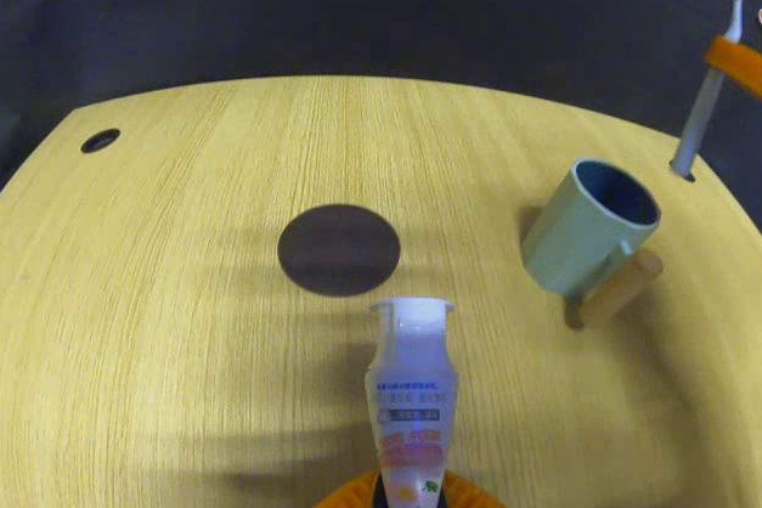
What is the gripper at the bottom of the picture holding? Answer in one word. Bottle
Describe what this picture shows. A gripper holds a small translucent bottle with a white top over a light wooden table, with a dark round coaster and a green mug with a wooden handle on the table.
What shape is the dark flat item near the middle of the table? Round
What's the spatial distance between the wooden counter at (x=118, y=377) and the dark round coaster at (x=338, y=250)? 18 cm
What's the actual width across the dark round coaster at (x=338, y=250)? 9 cm
